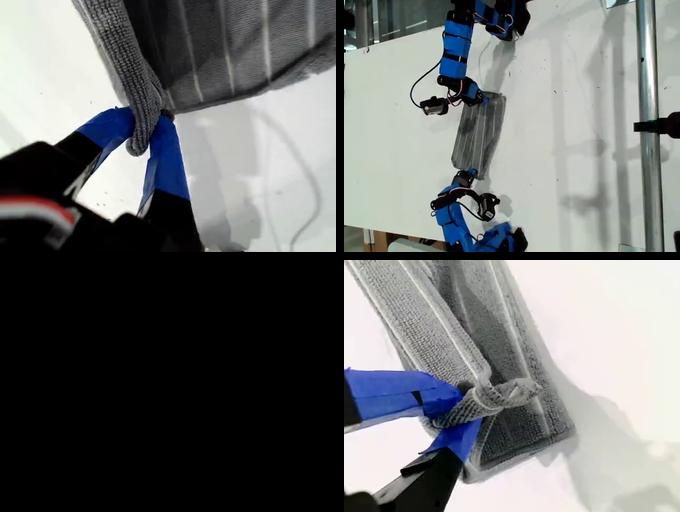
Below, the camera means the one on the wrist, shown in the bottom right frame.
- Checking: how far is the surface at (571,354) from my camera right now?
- 18.2 centimetres
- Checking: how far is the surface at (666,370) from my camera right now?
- 15.3 centimetres
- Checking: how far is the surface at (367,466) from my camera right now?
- 32.5 centimetres
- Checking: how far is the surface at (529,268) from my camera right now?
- 18.6 centimetres
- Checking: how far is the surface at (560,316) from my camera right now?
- 18.1 centimetres
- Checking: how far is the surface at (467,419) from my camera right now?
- 13.2 centimetres
